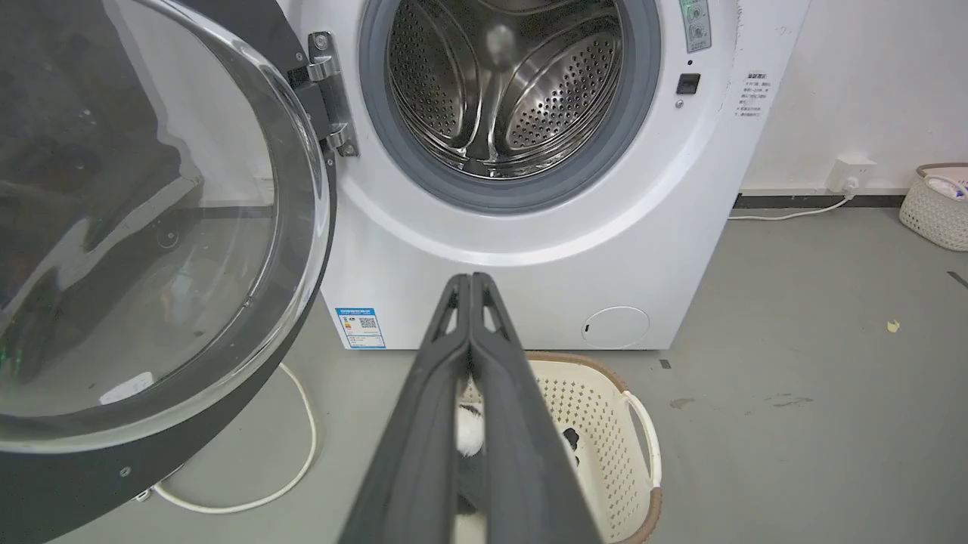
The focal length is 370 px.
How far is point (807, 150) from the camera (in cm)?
95.9
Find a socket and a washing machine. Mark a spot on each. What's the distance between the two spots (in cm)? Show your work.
Socket: pixel (851, 172), depth ~ 95.0 cm
Washing machine: pixel (321, 112), depth ~ 40.5 cm
Difference in the image plane ~ 119.0 cm
Depth difference = 95.0 - 40.5 = 54.5 cm
Straight-line distance = sqrt(difference in the image plane**2 + depth difference**2) = sqrt(119.0**2 + 54.5**2) = 130.9 cm
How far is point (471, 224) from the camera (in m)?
0.54
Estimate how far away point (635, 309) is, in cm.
60.5
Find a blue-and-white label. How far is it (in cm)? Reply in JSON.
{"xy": [358, 318], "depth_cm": 64.3}
